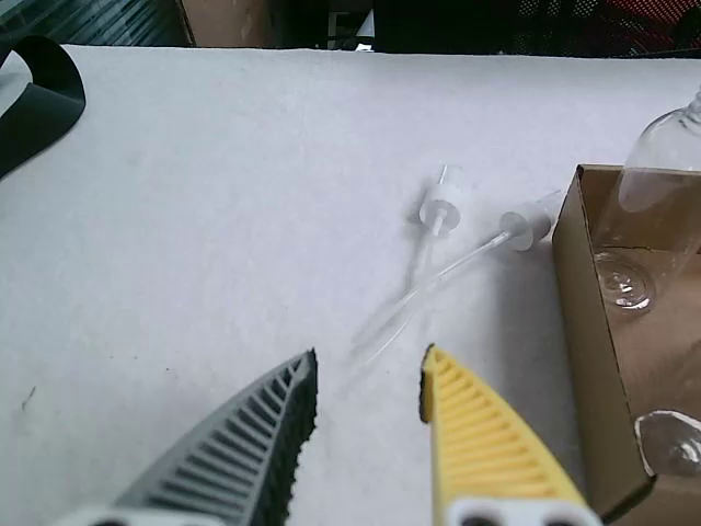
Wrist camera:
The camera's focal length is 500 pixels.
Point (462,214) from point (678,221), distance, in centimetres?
It's about 10.3cm.
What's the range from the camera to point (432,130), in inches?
The depth is 12.4in.
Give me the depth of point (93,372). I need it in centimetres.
The depth is 22.0cm.
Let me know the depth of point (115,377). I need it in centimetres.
I'd estimate 21.8cm.
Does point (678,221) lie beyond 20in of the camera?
nope
